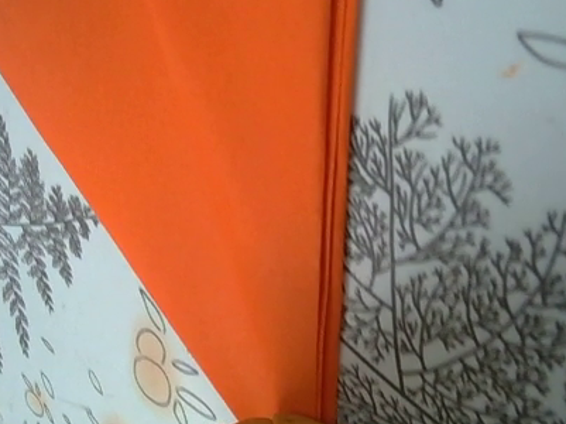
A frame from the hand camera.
What depth does the camera see the surface at 562,219 at? Report lengths in cm. 6.2 cm
What depth does the camera see the surface at 493,272 at? Report lengths in cm. 6.8 cm
What depth does the camera see the surface at 527,101 at? Report lengths in cm. 6.3 cm
What depth does the camera see the surface at 506,216 at? Report lengths in cm. 6.6 cm
What depth does the camera see the surface at 545,239 at? Report lengths in cm. 6.4 cm
